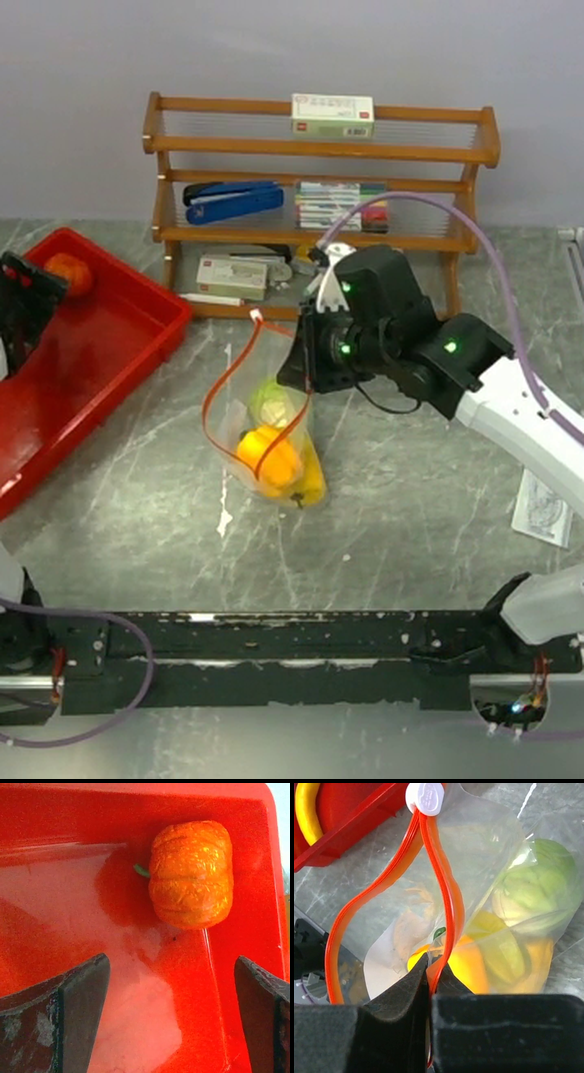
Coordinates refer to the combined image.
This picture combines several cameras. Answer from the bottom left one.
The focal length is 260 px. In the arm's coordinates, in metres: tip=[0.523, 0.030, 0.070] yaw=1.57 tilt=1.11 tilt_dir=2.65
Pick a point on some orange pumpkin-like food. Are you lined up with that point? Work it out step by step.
Orange pumpkin-like food: at (191, 873)
Spot straight below the gripper: (120, 954)
Offset right in the image ≈ 0.009 m
Offset up in the image ≈ 0.050 m
Image right, in the arm's axes = (cos(yaw), sin(yaw)) = (cos(1.57), sin(1.57)) = (0.001, 1.000)
Image up, in the arm's axes = (-sin(yaw), cos(yaw)) = (-1.000, 0.001)
Move = offset right × image right + offset up × image up = 0.009 × (0.001, 1.000) + 0.050 × (-1.000, 0.001) = (-0.050, 0.009) m
New position = tip + move = (0.523, 0.030) + (-0.050, 0.009) = (0.473, 0.039) m
Length of the move = √((-0.050)² + 0.009²) = 0.051 m
Lined up (within 0.02 m)? 0.051 ≥ 0.02, so no
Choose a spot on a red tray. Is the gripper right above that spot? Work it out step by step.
Red tray: at (16, 904)
Spot straight below the gripper: (120, 954)
Offset right in the image ≈ -0.066 m
Offset up in the image ≈ 0.031 m
Image right, in the arm's axes = (cos(yaw), sin(yaw)) = (cos(1.57), sin(1.57)) = (0.001, 1.000)
Image up, in the arm's axes = (-sin(yaw), cos(yaw)) = (-1.000, 0.001)
Move = offset right × image right + offset up × image up = -0.066 × (0.001, 1.000) + 0.031 × (-1.000, 0.001) = (-0.031, -0.066) m
New position = tip + move = (0.523, 0.030) + (-0.031, -0.066) = (0.492, -0.036) m
Length of the move = √((-0.031)² + (-0.066)²) = 0.073 m
Lined up (within 0.02 m)? 0.073 ≥ 0.02, so no
